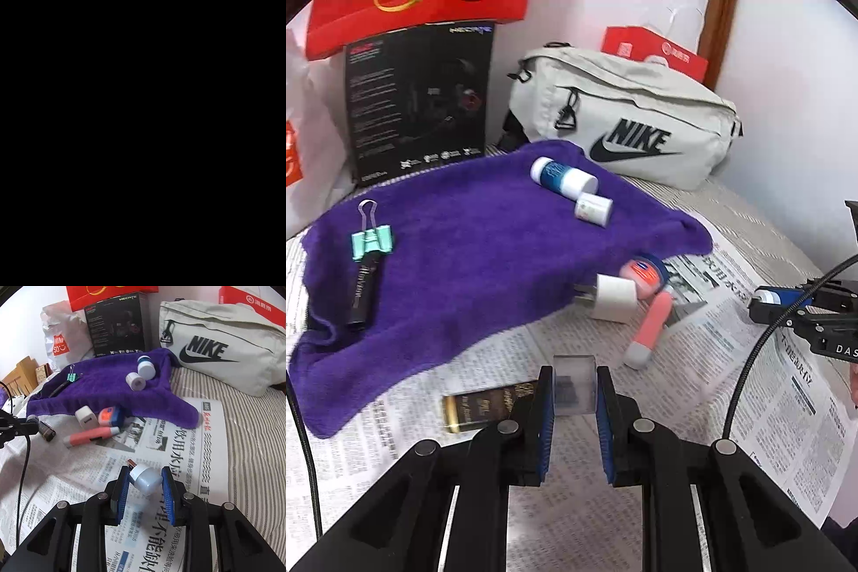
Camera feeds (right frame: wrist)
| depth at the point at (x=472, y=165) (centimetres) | 28.5 |
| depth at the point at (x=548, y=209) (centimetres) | 28.3 |
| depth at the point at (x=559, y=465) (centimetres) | 12.2 |
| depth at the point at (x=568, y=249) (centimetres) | 24.2 |
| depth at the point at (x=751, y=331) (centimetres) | 21.1 |
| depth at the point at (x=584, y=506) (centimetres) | 10.6 |
